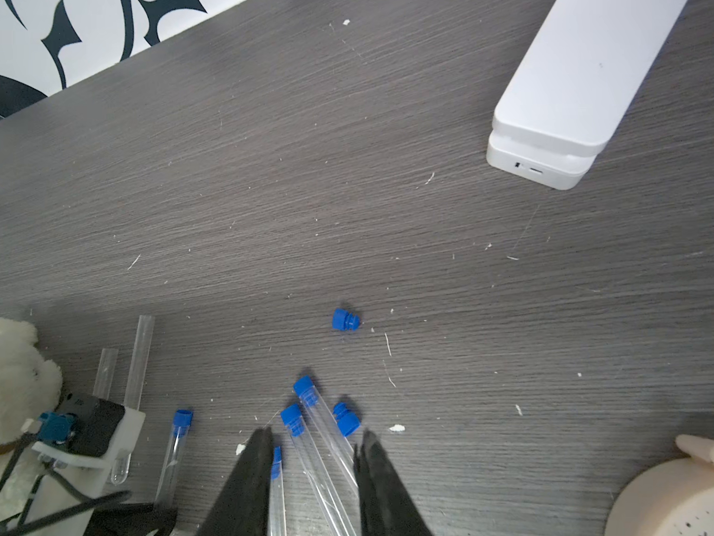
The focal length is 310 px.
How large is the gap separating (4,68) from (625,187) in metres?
0.880

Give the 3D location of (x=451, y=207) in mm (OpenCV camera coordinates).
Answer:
(76, -46, 266)

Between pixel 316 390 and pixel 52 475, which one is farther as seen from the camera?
pixel 316 390

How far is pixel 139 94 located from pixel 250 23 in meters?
0.197

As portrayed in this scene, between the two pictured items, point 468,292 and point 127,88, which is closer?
point 468,292

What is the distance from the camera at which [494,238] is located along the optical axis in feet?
0.824

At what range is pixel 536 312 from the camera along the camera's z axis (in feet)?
0.762

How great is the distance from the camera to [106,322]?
338 millimetres

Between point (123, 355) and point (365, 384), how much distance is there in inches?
10.74

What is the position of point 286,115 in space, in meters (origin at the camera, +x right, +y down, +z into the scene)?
(-0.081, -0.158, 0.342)

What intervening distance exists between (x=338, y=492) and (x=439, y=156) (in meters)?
0.264

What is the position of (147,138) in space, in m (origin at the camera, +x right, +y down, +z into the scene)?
(-0.290, -0.167, 0.402)

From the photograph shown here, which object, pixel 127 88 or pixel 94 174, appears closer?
pixel 94 174

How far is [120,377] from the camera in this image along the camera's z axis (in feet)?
1.024

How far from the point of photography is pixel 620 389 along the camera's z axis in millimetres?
211

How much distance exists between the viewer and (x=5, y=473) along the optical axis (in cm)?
18.5

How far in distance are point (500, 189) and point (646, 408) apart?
0.515 ft

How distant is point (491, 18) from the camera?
0.302 meters

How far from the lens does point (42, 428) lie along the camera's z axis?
0.551ft

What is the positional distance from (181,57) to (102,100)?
160 millimetres

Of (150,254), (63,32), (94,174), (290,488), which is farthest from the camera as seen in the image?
(63,32)

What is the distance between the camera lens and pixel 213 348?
29.2cm

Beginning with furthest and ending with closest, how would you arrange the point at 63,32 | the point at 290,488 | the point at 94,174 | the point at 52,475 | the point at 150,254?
the point at 63,32 → the point at 94,174 → the point at 150,254 → the point at 290,488 → the point at 52,475
